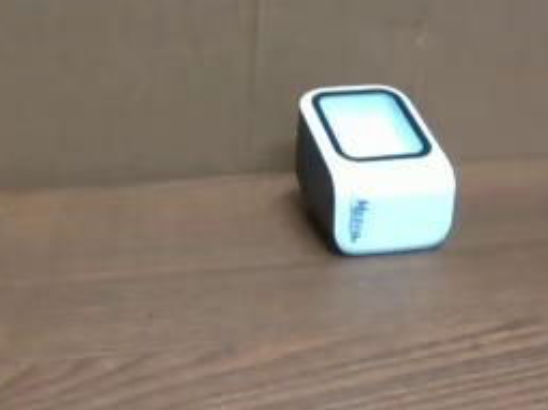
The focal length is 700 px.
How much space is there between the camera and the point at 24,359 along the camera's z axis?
379 millimetres

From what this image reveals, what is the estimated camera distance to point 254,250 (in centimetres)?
51.7

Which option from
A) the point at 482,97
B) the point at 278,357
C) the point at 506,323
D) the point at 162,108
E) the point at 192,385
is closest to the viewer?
the point at 192,385

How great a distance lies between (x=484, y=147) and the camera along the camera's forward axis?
70.5 centimetres

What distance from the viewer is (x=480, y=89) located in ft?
2.228

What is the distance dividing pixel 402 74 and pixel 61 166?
12.30 inches

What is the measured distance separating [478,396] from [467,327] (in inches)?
2.62

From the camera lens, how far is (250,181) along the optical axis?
635mm

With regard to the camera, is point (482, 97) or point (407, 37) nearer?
point (407, 37)

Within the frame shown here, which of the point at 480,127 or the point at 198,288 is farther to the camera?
the point at 480,127

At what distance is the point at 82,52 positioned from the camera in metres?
0.570

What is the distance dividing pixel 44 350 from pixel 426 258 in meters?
0.279

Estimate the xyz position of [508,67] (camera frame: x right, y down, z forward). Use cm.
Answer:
(20.4, -12.1, 67.7)

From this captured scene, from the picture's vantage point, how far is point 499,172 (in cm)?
67.8

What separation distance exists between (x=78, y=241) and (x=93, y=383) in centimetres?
17.2

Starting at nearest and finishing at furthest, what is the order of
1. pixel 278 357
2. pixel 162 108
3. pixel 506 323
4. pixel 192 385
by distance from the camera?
pixel 192 385
pixel 278 357
pixel 506 323
pixel 162 108

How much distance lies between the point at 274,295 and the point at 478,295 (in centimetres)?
13.3

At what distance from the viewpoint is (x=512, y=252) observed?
538 mm

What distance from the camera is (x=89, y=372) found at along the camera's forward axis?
0.374 m

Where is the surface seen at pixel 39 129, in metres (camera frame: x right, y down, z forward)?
(-0.203, -0.066, 0.587)

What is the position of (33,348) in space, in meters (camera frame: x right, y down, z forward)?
(-0.142, 0.085, 0.390)

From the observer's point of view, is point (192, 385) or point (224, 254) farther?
point (224, 254)

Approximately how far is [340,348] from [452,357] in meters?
0.063
